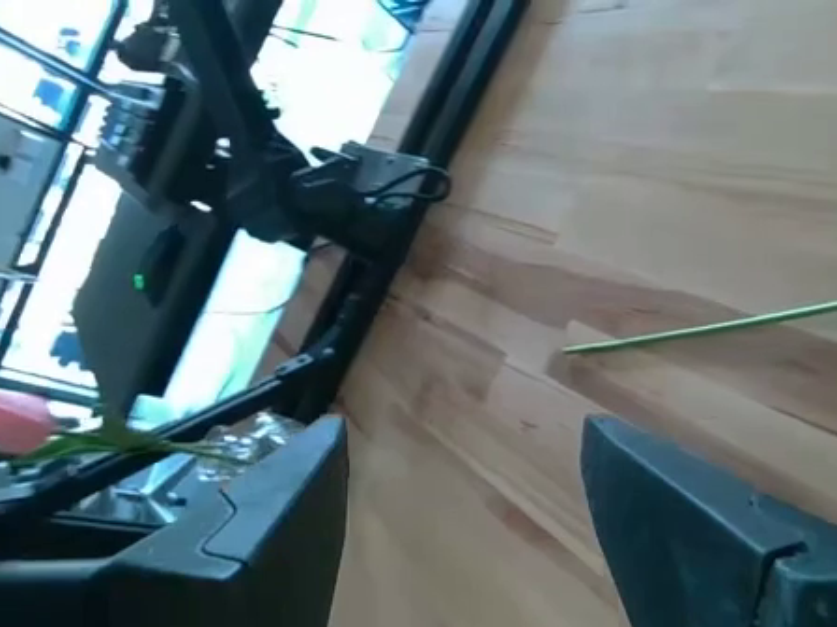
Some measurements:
Q1. Hit the stem at 796,314 from its left side, as seen in the image: would it move toward the picture's middle?
A) yes B) no
A1. B)

Q2. If someone at the camera is told to take the rightmost of the two, which do they pick, the pink bloom at 0,417 or the stem at 796,314?
A) the stem B) the pink bloom
A2. A)

